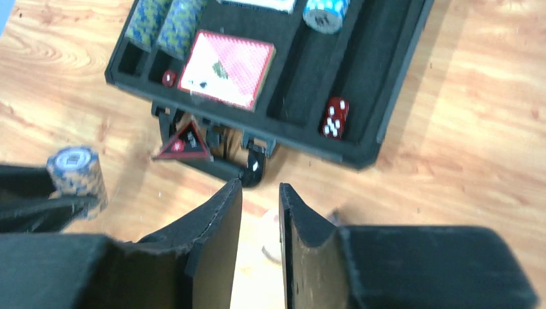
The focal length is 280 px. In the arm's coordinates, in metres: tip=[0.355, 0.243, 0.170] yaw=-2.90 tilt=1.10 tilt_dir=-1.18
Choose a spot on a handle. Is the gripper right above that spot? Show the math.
Handle: pixel (219, 167)
Spot straight below the gripper: (308, 197)
Error right in the image ≈ -0.092 m
Error up in the image ≈ 0.033 m
Image right, in the arm's axes = (cos(yaw), sin(yaw)) = (cos(-2.90), sin(-2.90)) = (-0.971, -0.239)
Image up, in the arm's axes = (-sin(yaw), cos(yaw)) = (0.239, -0.971)
Move = error right * image right + error up * image up = -0.092 * (-0.971, -0.239) + 0.033 * (0.239, -0.971) = (0.097, -0.010) m
Goal = tip + move = (0.355, 0.243) + (0.097, -0.010) = (0.452, 0.233) m
Distance to move = sqrt(0.097^2 + (-0.010)^2) = 0.098 m
Lined up (within 0.02 m)? 0.098 >= 0.02, so no
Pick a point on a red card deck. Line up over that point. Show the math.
Red card deck: pixel (224, 72)
Spot straight below the gripper: (308, 197)
Error right in the image ≈ -0.069 m
Error up in the image ≈ 0.122 m
Image right, in the arm's axes = (cos(yaw), sin(yaw)) = (cos(-2.90), sin(-2.90)) = (-0.971, -0.239)
Image up, in the arm's axes = (-sin(yaw), cos(yaw)) = (0.239, -0.971)
Move = error right * image right + error up * image up = -0.069 * (-0.971, -0.239) + 0.122 * (0.239, -0.971) = (0.096, -0.102) m
Goal = tip + move = (0.355, 0.243) + (0.096, -0.102) = (0.451, 0.141) m
Distance to move = sqrt(0.096^2 + (-0.102)^2) = 0.140 m
Already lined up (within 0.02 m)? 0.140 >= 0.02, so no
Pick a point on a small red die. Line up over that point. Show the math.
Small red die: pixel (338, 104)
Spot straight below the gripper: (308, 197)
Error right in the image ≈ 0.040 m
Error up in the image ≈ 0.081 m
Image right, in the arm's axes = (cos(yaw), sin(yaw)) = (cos(-2.90), sin(-2.90)) = (-0.971, -0.239)
Image up, in the arm's axes = (-sin(yaw), cos(yaw)) = (0.239, -0.971)
Move = error right * image right + error up * image up = 0.040 * (-0.971, -0.239) + 0.081 * (0.239, -0.971) = (-0.019, -0.088) m
Goal = tip + move = (0.355, 0.243) + (-0.019, -0.088) = (0.336, 0.155) m
Distance to move = sqrt((-0.019)^2 + (-0.088)^2) = 0.090 m
Already lined up (within 0.02 m)? 0.090 >= 0.02, so no
